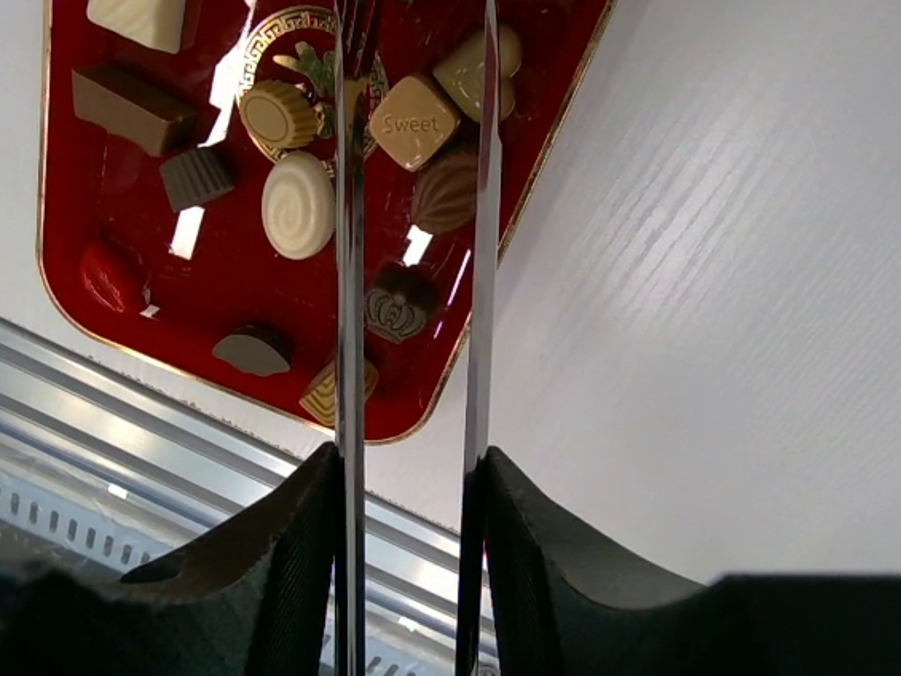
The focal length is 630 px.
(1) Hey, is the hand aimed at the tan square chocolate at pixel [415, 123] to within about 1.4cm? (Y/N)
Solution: N.
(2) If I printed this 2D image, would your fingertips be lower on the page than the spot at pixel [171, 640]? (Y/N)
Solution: N.
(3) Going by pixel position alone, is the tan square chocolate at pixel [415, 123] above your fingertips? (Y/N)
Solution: Y.
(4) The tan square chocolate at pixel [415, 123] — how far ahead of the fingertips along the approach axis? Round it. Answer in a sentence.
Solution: Depth-wise, along the approach, the tan square chocolate at pixel [415, 123] lies in front of the fingers by 11cm.
